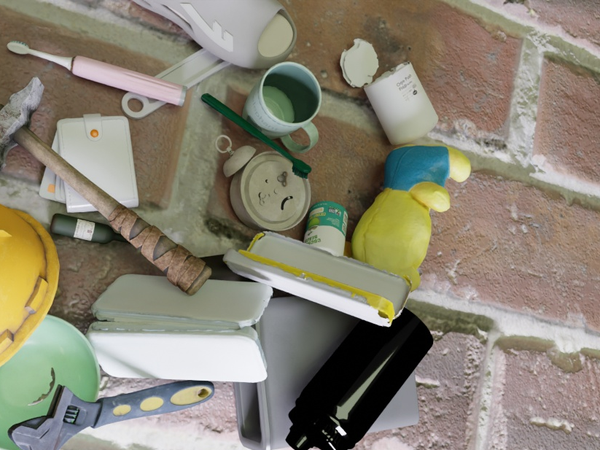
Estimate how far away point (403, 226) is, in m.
0.864
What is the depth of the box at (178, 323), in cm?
79.1
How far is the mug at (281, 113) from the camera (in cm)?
88.3
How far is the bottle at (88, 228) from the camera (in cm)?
82.0
